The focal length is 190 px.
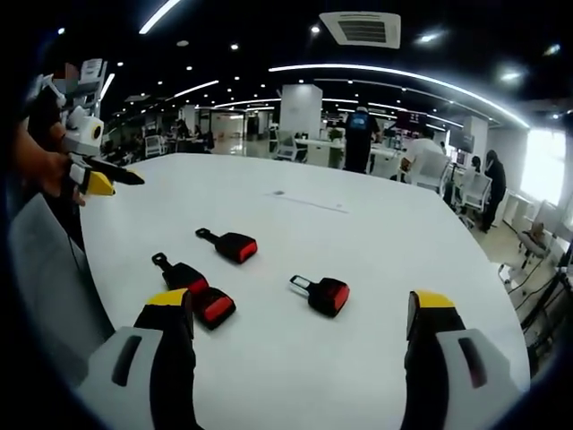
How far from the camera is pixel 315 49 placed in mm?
3420

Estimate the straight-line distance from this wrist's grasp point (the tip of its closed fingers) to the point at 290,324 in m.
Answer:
0.13

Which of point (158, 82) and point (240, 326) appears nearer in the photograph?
point (240, 326)

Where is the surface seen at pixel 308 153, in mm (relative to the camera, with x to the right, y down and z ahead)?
(284, -1028, 3235)

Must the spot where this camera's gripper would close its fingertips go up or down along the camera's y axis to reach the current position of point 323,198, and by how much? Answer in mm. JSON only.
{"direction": "up", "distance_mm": 110}

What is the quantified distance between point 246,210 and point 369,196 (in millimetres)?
472

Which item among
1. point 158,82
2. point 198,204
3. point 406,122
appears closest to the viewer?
point 198,204

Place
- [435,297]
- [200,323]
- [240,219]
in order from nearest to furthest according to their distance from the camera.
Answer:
1. [435,297]
2. [200,323]
3. [240,219]

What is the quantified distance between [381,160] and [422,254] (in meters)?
2.85

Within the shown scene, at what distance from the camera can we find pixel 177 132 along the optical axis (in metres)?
5.04

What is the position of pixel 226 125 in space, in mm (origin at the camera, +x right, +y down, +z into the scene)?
(-2275, -2998, 5866)

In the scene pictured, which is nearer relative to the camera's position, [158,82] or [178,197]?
[178,197]

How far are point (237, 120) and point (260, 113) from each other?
2.792 ft

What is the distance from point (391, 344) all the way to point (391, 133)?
4.12 meters

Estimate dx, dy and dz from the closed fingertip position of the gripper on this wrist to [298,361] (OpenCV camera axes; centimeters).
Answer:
(0.3, 11.3, 4.6)

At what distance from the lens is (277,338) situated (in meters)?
0.20

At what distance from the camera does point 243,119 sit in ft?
19.52

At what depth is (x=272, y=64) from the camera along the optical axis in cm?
421.0

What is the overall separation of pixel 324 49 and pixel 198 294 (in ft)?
17.24

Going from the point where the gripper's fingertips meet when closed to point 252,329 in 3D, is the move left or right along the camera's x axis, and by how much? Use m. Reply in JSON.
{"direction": "left", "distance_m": 0.056}

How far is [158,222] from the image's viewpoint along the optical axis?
17.81 inches

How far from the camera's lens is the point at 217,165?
3.974 ft

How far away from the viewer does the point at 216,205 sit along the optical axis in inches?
22.75

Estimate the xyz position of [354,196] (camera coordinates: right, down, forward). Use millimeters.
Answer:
(235, -58, 696)

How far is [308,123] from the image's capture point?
497.2 centimetres

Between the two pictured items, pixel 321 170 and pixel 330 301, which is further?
pixel 321 170

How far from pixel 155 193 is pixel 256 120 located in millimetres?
6173
